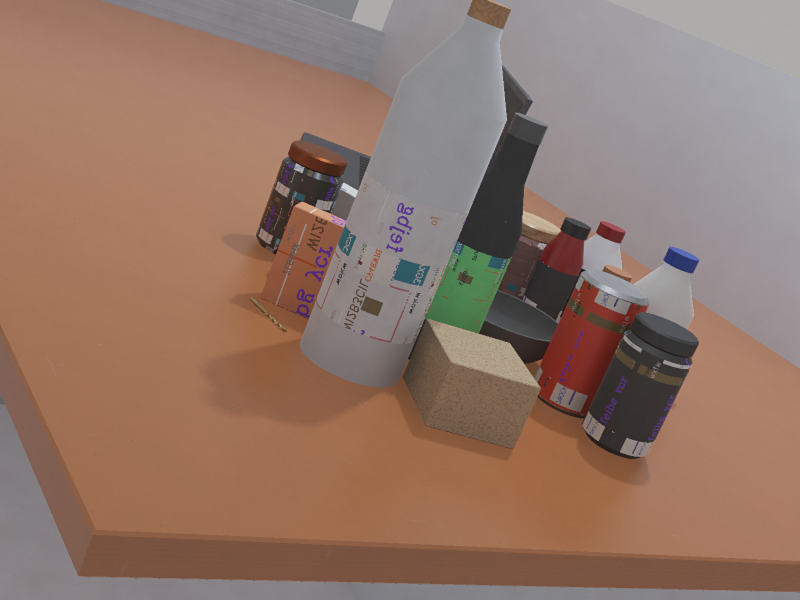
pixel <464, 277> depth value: 104 cm.
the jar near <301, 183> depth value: 118 cm.
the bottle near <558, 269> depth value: 127 cm.
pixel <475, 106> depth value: 91 cm.
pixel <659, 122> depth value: 190 cm.
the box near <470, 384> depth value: 93 cm.
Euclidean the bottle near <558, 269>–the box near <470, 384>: 36 cm.
